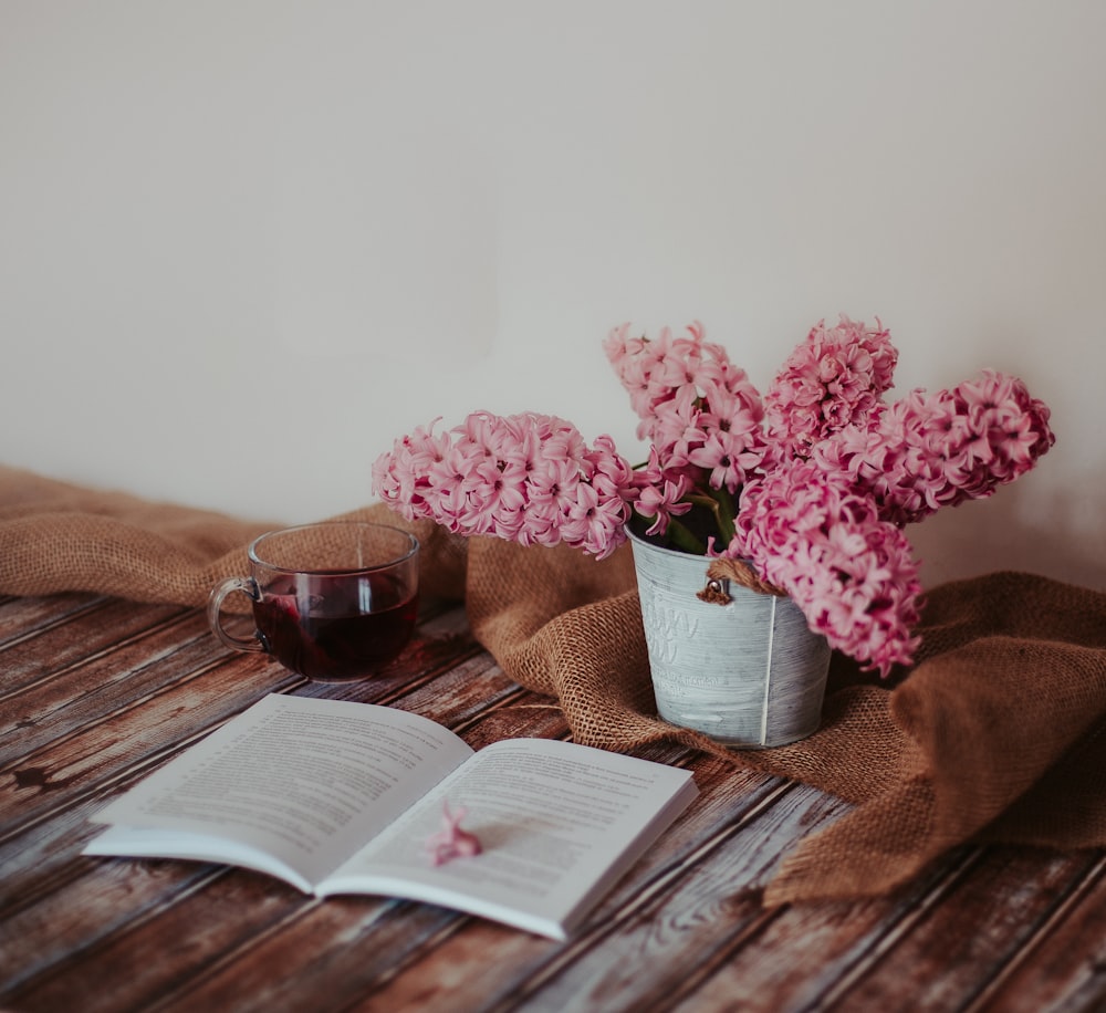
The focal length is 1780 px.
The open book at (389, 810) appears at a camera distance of 867 millimeters.
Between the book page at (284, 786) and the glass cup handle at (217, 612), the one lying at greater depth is the glass cup handle.
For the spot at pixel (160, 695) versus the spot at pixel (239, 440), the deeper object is the spot at pixel (239, 440).
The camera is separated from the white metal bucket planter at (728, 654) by 909 millimeters.
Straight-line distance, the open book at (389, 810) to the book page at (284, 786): 53 millimeters.
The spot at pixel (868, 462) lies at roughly 836 millimeters from the camera.
